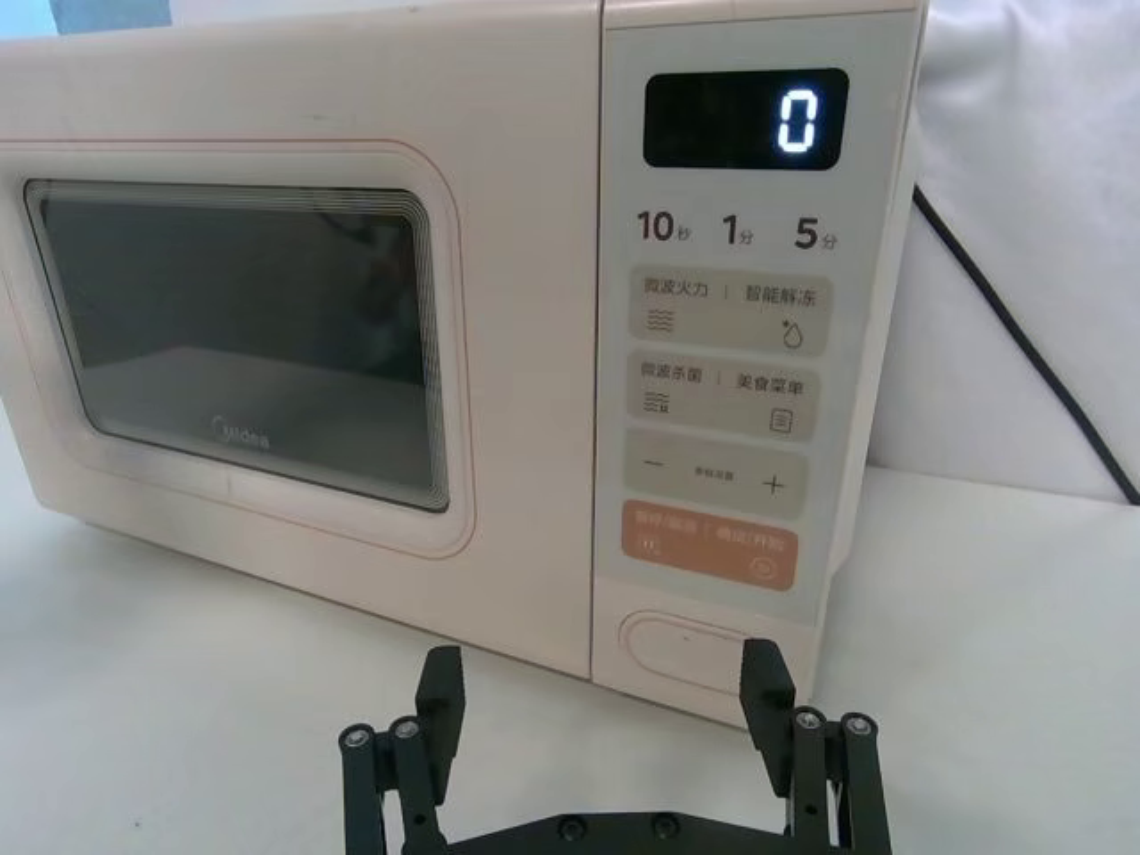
I'd like the real length of the button at (750, 480), please.
Approximately 5.6 centimeters
What's the camera depth reading for the button at (750, 480)?
Approximately 21.6 centimeters
